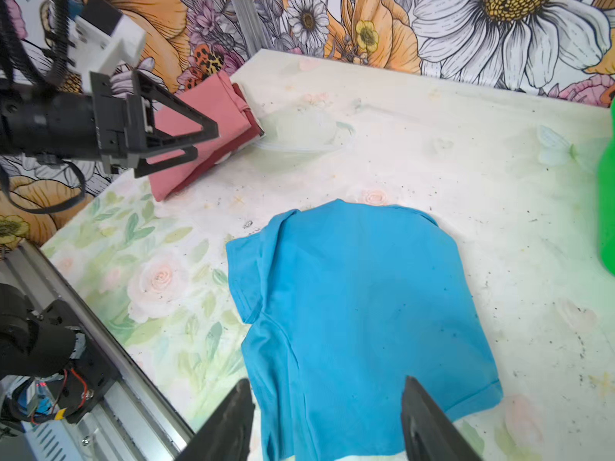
The approach depth from the fingertips to the blue cloth at 350,292 is about 194 millimeters.
Compared with the fingertips, the blue cloth at 350,292 sits off to the side by 32 millimeters to the right.
